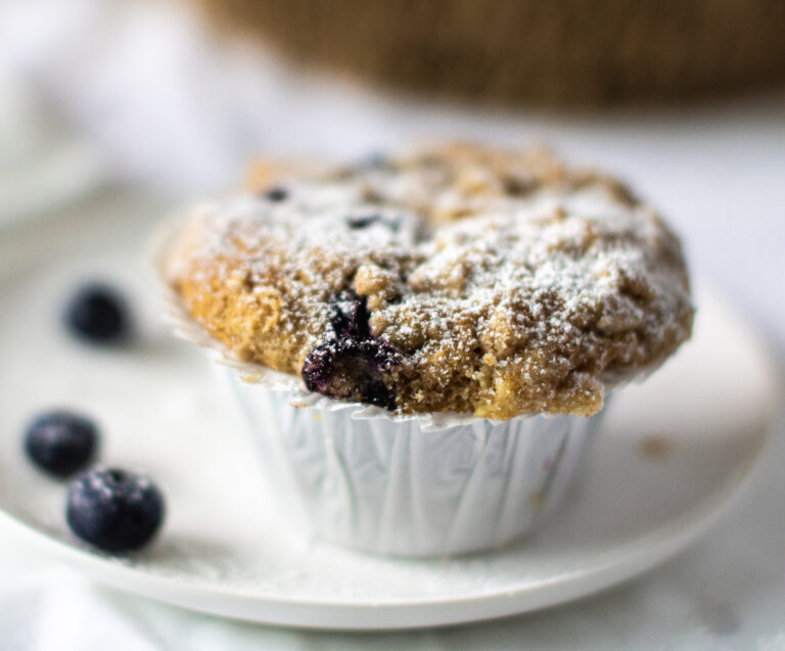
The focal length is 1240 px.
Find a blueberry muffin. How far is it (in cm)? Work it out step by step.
Pixel: (441, 279)
Edges: (167, 263), (690, 299)
Apparent size = sqrt((690 - 167)^2 + (299 - 263)^2) = 524 px
Real size ≈ 7.5 cm
Distance = focal length * real size / apparent size = 1240 * 7.5 / 524 = 17.7 cm
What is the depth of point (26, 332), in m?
0.233
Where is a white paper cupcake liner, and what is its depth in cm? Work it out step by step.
Pixel: (395, 460)
Edges: (168, 319), (545, 512)
Apparent size = sqrt((545 - 168)^2 + (512 - 319)^2) = 424 px
Real size ≈ 6.1 cm
Distance = focal length * real size / apparent size = 1240 * 6.1 / 424 = 17.8 cm
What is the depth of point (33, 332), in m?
0.233
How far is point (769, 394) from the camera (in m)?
0.209
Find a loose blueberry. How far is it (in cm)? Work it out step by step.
Pixel: (113, 509)
Edges: (67, 500), (162, 518)
Apparent size = sqrt((162 - 67)^2 + (518 - 500)^2) = 97 px
Real size ≈ 1.4 cm
Distance = focal length * real size / apparent size = 1240 * 1.4 / 97 = 17.9 cm
